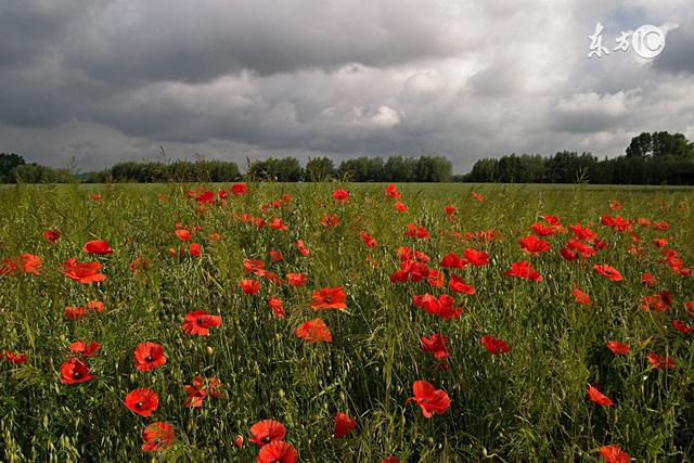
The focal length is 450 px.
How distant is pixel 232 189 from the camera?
3758 mm

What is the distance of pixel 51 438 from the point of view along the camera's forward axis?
4.82 feet

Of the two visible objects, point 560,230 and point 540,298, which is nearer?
point 540,298

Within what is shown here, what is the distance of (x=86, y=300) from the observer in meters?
2.20

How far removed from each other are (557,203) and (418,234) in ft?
9.67

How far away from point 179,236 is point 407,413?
1691 millimetres

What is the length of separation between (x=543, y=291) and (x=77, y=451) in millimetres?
2365

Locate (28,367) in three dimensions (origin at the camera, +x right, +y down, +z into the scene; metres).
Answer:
(-1.02, 0.44, 1.46)

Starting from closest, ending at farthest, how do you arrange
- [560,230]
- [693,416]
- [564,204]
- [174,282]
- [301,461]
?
[301,461], [693,416], [174,282], [560,230], [564,204]

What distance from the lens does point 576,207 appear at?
15.3 ft

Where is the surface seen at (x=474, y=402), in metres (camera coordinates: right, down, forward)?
(0.48, 0.64, 1.71)

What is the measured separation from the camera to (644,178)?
45.3 meters

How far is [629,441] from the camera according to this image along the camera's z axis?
5.03ft

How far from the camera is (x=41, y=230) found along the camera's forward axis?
2465mm

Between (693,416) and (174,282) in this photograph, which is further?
(174,282)

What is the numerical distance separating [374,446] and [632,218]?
13.5 ft

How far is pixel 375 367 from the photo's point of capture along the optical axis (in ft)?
6.33

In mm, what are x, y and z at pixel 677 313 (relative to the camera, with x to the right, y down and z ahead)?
(1682, 420, 2314)

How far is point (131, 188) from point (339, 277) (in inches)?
145

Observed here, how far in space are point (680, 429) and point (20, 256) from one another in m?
2.61

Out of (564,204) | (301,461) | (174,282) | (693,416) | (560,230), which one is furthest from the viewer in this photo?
(564,204)

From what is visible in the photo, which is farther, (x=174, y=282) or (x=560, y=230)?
(x=560, y=230)

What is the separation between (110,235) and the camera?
2.84 m
